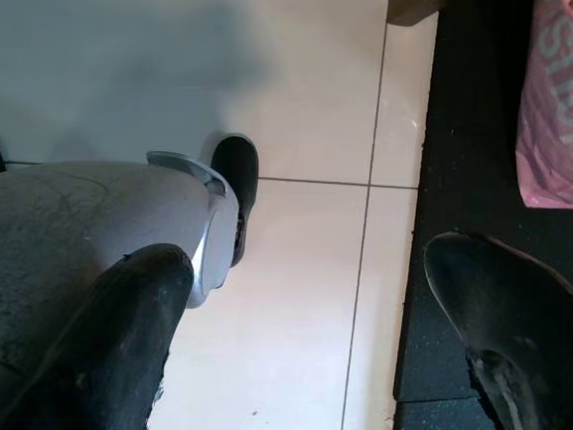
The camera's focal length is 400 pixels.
The spot at pixel (241, 346) is at a depth of 63.7 cm.
The depth at the spot at pixel (113, 379) is 6.0 cm.
From the viewpoint of this photo, the spot at pixel (347, 410) is 67.5 cm away.
In this image, the spot at pixel (564, 14) is behind the spot at pixel (563, 287) by roughly 34.1 cm.
